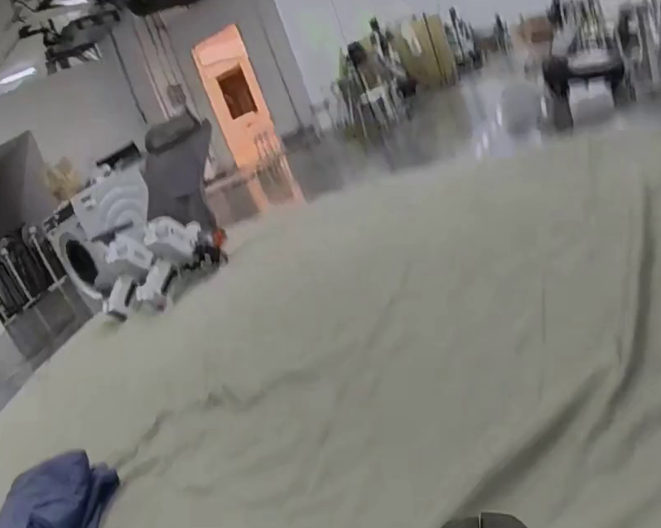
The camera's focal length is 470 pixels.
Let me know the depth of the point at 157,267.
Roughly 1.137 m from the viewpoint.
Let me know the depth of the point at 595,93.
Roughly 2.914 m from the viewpoint.
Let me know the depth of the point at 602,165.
Roughly 0.731 m from the viewpoint.
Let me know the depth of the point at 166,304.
Roughly 1.096 m from the viewpoint.
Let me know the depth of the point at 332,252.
Roughly 0.884 m from the viewpoint.
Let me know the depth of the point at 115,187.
Roughly 2.895 m from the viewpoint.
